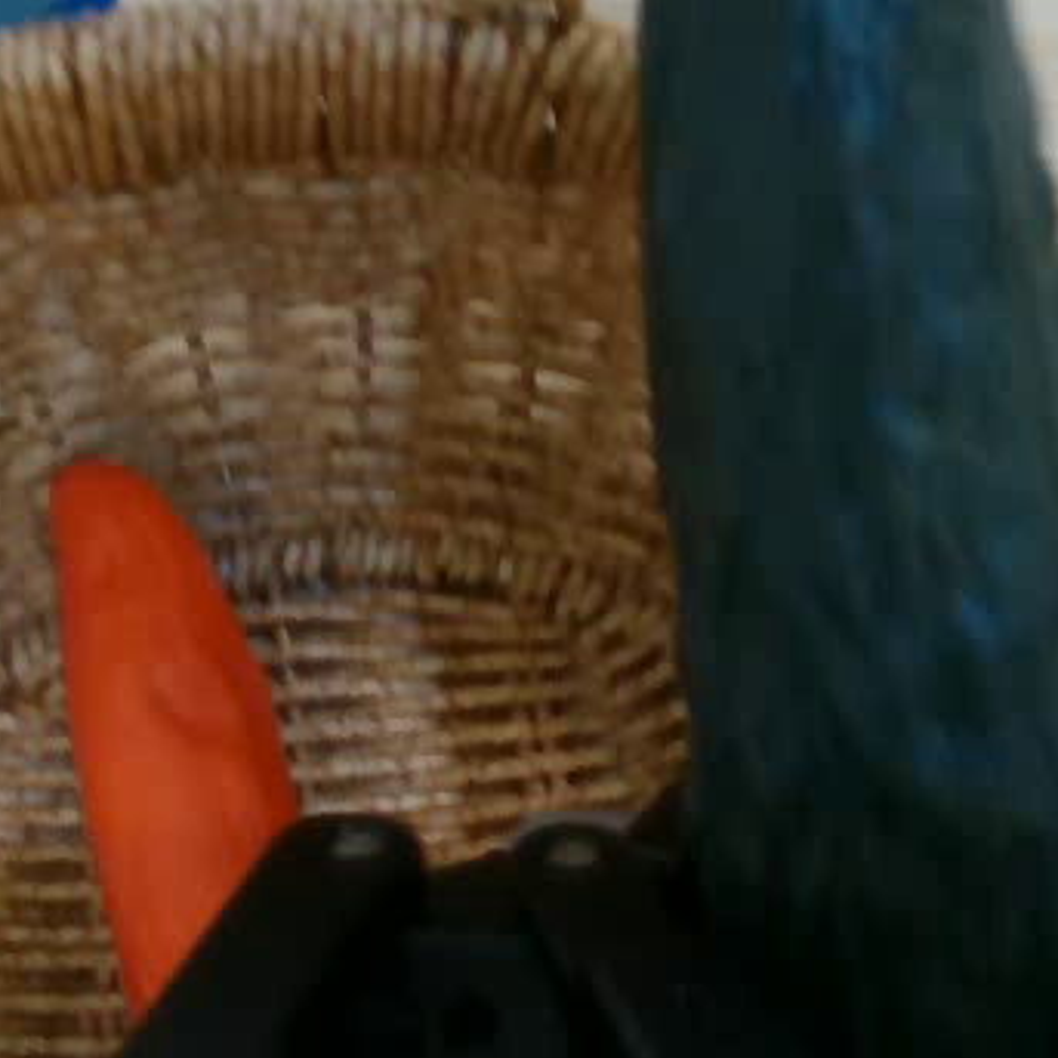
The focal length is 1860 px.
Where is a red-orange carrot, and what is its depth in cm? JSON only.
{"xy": [168, 714], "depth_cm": 23.1}
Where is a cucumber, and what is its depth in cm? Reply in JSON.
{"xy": [886, 436], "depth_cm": 12.4}
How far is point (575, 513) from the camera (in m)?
0.25
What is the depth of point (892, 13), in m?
0.12
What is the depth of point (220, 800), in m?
0.23
